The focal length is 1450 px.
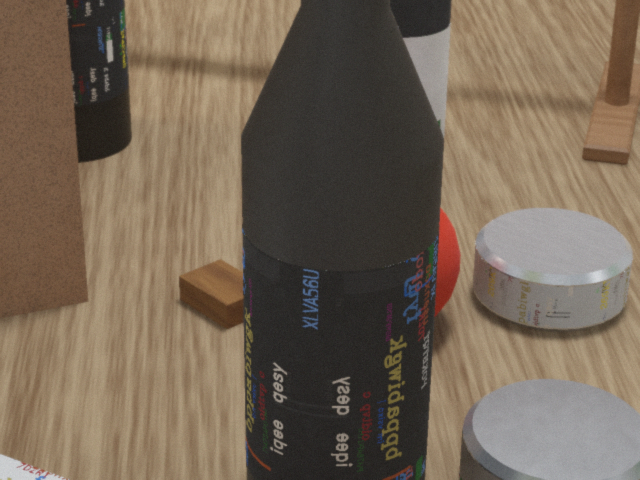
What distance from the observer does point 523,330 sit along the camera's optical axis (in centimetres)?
77.7

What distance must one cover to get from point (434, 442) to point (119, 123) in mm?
373

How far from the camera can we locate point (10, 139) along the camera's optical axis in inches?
29.03

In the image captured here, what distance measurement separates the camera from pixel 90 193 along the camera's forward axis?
0.914 metres

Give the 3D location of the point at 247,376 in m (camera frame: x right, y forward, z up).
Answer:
(-0.029, 0.581, -0.055)

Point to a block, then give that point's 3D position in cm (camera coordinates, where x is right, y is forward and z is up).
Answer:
(215,292), at (-5.6, 77.7, -2.8)

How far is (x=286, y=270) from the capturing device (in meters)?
0.534

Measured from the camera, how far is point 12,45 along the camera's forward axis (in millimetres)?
716

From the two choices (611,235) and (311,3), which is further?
(611,235)

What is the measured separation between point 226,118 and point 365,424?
0.492 m

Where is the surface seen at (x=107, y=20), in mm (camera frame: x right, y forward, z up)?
(-135, 921, 139)

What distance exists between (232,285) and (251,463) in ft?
0.655

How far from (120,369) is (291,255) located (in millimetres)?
236

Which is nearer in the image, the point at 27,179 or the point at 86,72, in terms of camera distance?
the point at 27,179

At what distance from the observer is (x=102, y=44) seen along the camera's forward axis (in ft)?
3.034

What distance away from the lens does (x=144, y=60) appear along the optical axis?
111.6 cm

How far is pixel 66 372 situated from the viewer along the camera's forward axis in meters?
0.736

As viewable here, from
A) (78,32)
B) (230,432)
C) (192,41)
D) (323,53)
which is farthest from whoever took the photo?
(192,41)
